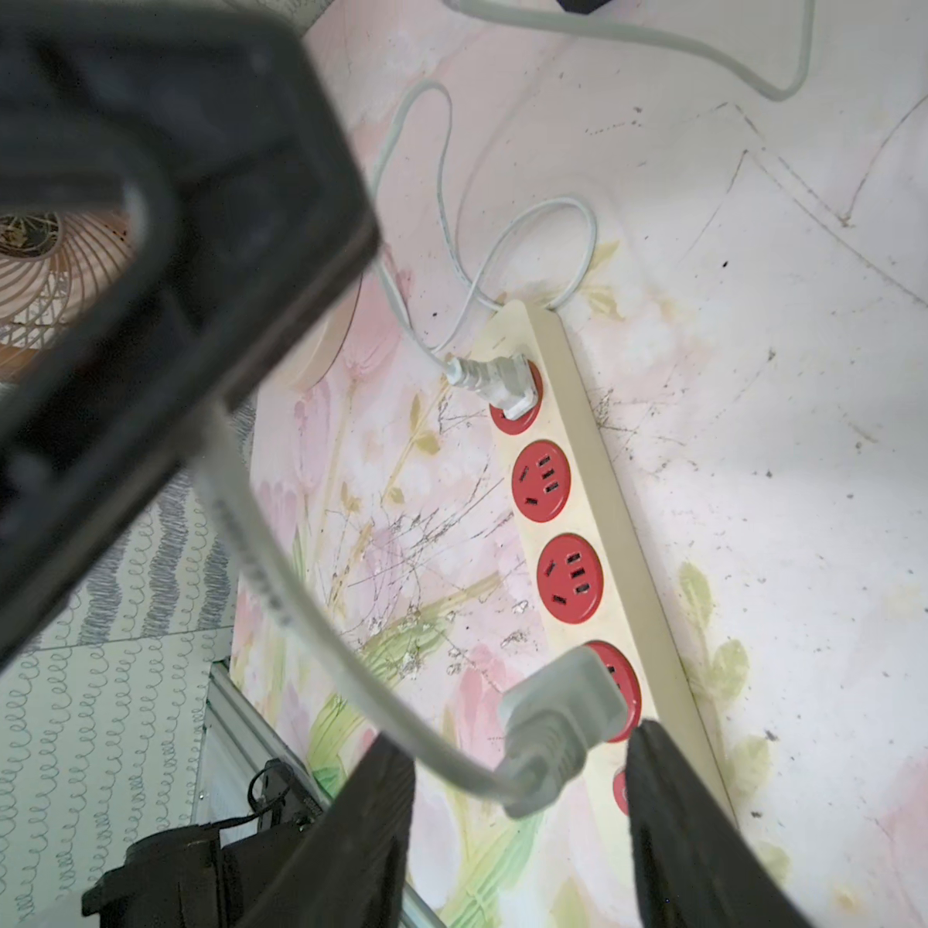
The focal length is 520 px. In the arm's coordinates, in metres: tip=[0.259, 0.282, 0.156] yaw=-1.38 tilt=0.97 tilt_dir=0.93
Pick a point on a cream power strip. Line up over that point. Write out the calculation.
Cream power strip: at (581, 513)
Spot straight below the gripper: (516, 749)
Offset right in the image ~ -0.072 m, after correcting for the viewing angle (in raw pixels, the point is right of the landing spot)
Offset up in the image ~ 0.051 m
Image right, in the arm's axes = (cos(yaw), sin(yaw)) = (cos(-1.38), sin(-1.38)) = (0.190, -0.982)
Image up, in the arm's axes = (-sin(yaw), cos(yaw)) = (0.982, 0.190)
Move = offset right * image right + offset up * image up = -0.072 * (0.190, -0.982) + 0.051 * (0.982, 0.190) = (0.036, 0.080) m
Target = tip + move = (0.259, 0.282) + (0.036, 0.080) = (0.295, 0.362) m
Length of the move = sqrt(0.036**2 + 0.080**2) = 0.088 m
Lined up to begin with (within 0.02 m)? 0.088 >= 0.02, so no
